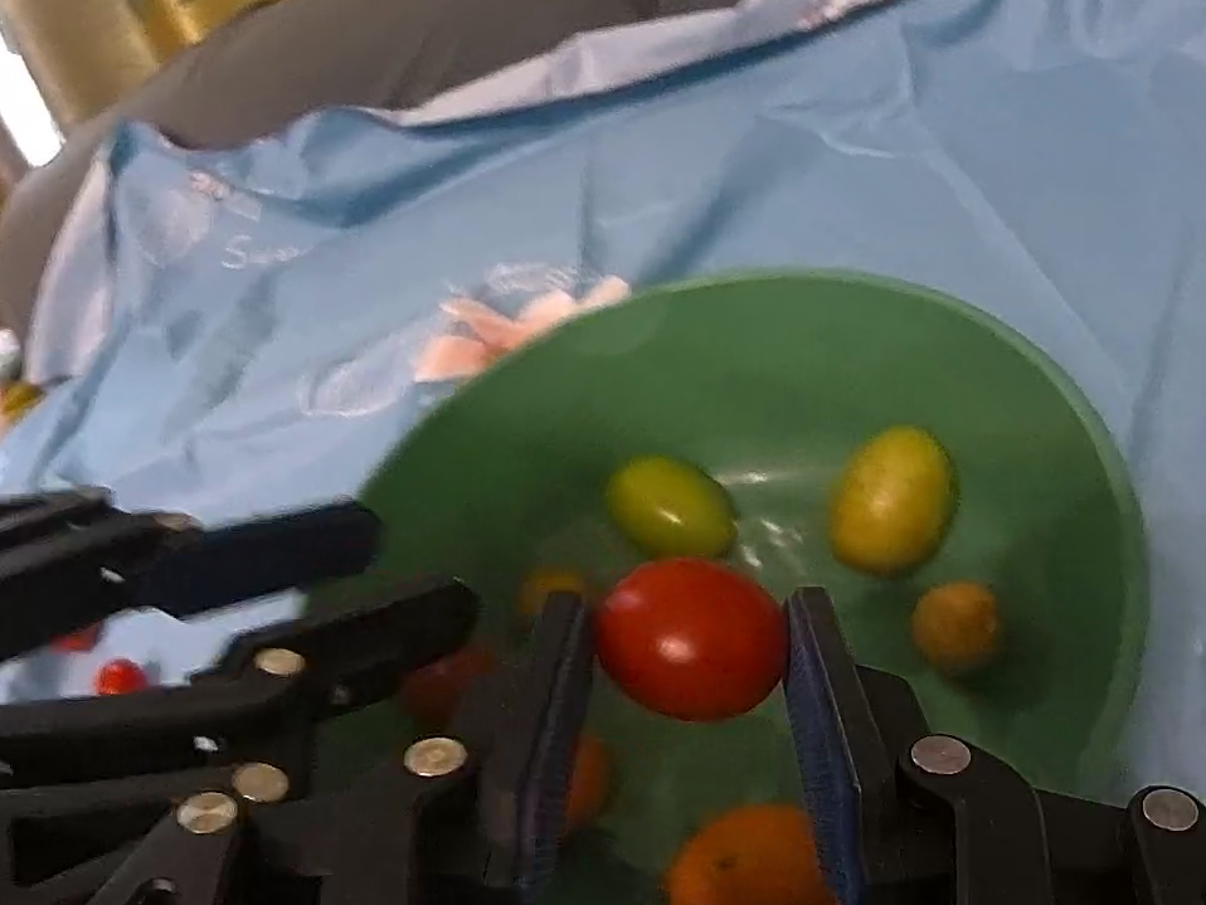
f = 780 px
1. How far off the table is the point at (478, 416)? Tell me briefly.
It's 6.2 cm up.
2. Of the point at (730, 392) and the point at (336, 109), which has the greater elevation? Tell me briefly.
It's the point at (336, 109).
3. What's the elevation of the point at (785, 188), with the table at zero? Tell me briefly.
It's 0.0 cm up.
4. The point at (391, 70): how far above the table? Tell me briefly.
It's 8.6 cm up.
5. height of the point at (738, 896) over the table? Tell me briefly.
Its height is 4.2 cm.
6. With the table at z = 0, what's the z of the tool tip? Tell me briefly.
The tips are 9.4 cm up.
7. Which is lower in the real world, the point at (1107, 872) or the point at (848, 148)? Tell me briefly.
It's the point at (848, 148).
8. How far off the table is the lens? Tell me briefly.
The camera is at 20.7 cm.
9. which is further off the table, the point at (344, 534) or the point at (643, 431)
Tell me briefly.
The point at (344, 534) is higher.
